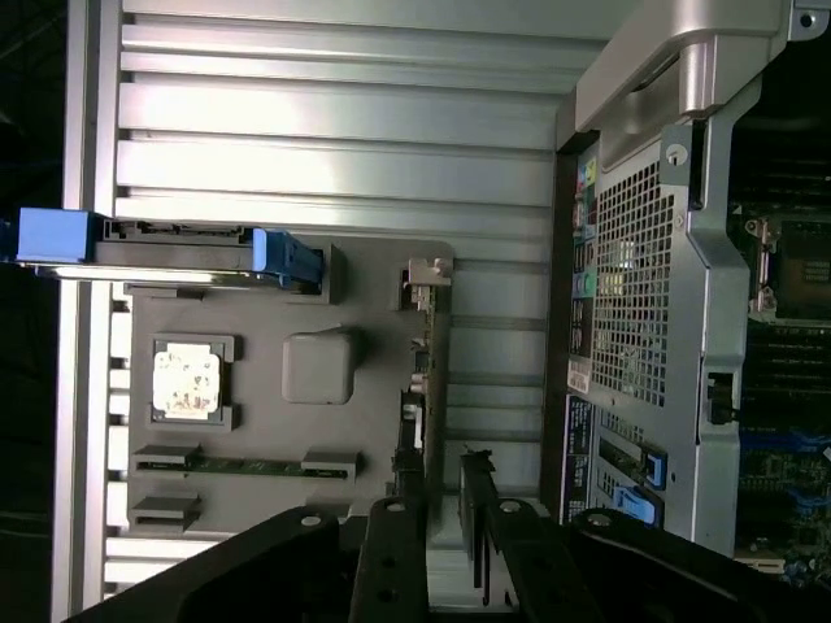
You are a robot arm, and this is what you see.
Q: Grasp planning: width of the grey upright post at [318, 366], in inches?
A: It's about 1 inch across.
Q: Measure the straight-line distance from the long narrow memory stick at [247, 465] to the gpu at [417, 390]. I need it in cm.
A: They're about 14 centimetres apart.
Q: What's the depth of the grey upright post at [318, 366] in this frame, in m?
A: 0.21 metres or so.
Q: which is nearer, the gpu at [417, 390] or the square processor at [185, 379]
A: It looks like the gpu is nearer.
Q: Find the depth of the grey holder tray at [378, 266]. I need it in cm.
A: Somewhere near 35 centimetres.
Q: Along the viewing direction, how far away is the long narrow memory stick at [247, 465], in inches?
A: Its depth is about 13 inches.
